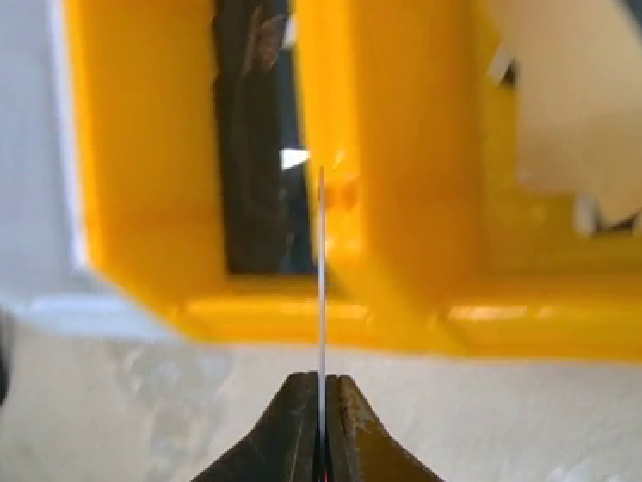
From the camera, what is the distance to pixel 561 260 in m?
0.248

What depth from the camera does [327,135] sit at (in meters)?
0.211

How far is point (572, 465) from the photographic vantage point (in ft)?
0.853

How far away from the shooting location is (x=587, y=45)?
0.224m

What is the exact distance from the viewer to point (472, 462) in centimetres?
28.4

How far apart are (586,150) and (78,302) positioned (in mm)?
246

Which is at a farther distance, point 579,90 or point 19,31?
point 19,31

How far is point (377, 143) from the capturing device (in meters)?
0.214

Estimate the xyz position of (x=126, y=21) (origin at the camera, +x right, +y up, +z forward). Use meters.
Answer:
(-0.075, 0.085, 0.293)

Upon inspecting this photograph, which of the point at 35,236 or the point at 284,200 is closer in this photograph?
the point at 284,200

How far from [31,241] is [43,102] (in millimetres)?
73

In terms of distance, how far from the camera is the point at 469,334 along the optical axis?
228mm

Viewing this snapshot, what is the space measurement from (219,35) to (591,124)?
164 mm

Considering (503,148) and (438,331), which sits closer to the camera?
(438,331)

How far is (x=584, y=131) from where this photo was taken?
0.227 meters

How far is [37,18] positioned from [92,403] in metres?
0.215

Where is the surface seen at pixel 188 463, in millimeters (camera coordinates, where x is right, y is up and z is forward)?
(-69, -116, 387)
